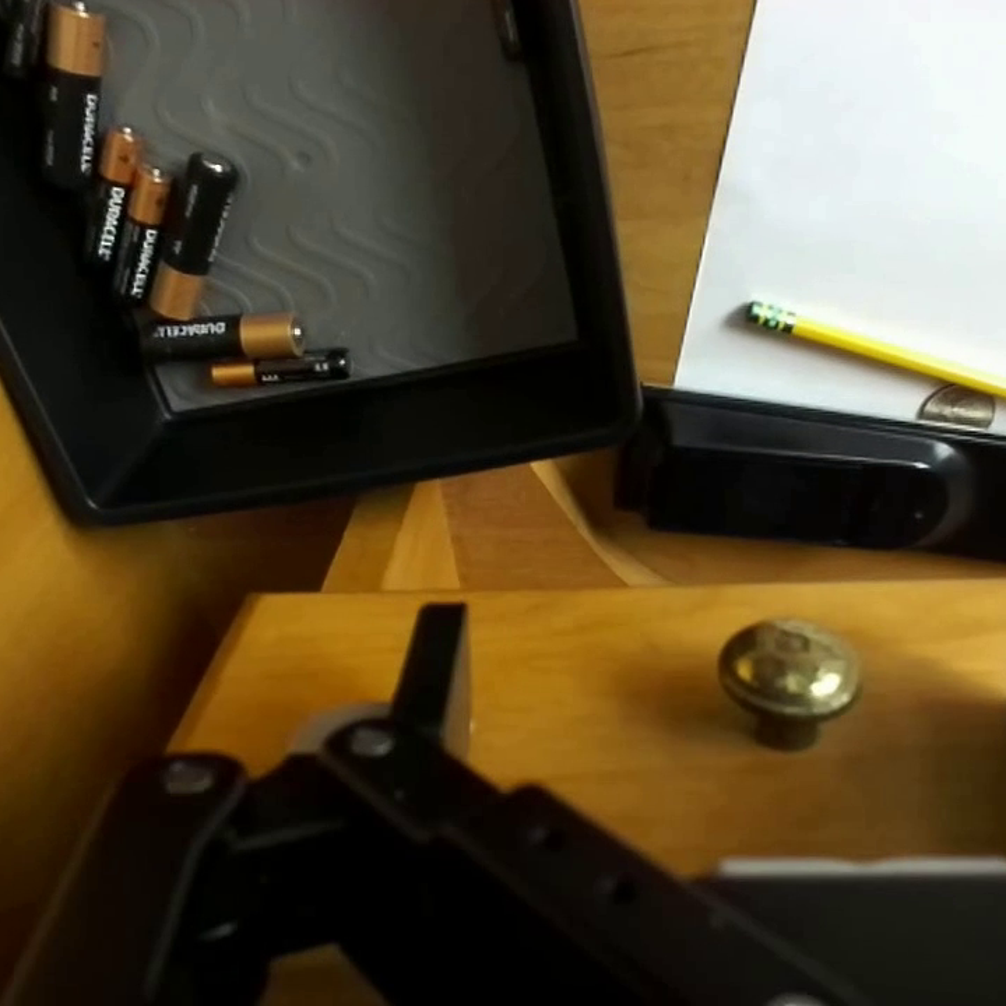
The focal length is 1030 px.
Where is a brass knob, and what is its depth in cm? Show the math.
Pixel: (792, 671)
Edges: (747, 626), (830, 720)
Apparent span = sqrt((830 - 747)^2 + (720 - 626)^2) = 125 px
Real span: about 1.9 cm
Depth = focal length * real span / apparent span = 1030 * 1.9 / 125 = 15.7 cm
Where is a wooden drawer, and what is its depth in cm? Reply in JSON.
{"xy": [635, 756], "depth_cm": 15.8}
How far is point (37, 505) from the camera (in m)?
0.293
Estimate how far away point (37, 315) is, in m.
0.283
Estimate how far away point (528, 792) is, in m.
0.099
